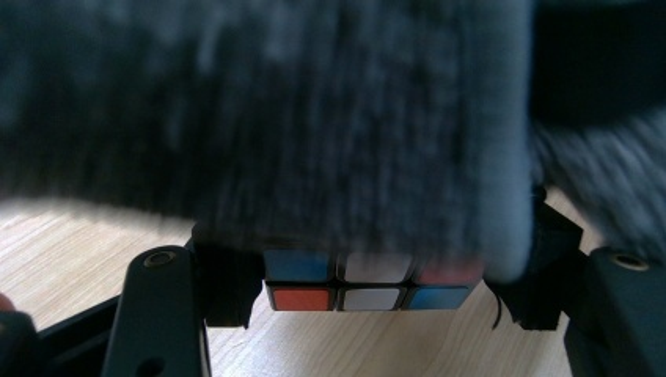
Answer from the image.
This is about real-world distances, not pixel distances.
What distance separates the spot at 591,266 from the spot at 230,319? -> 8.0 cm
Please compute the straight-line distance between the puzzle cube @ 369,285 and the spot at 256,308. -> 8.6 cm
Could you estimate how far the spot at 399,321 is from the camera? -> 15.2 cm
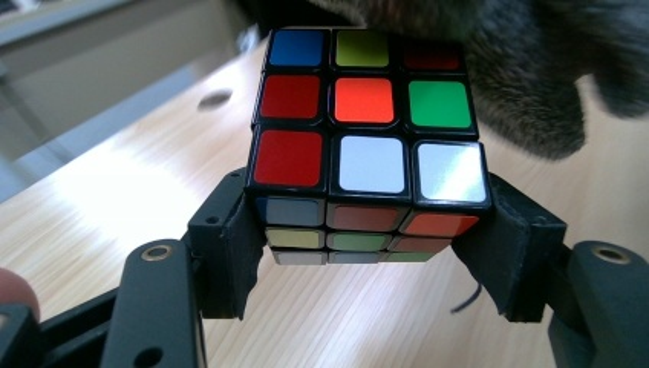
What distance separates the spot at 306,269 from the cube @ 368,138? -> 16.2 cm
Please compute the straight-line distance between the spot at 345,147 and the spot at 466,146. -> 3.1 cm
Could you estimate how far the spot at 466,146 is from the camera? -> 8.4 cm
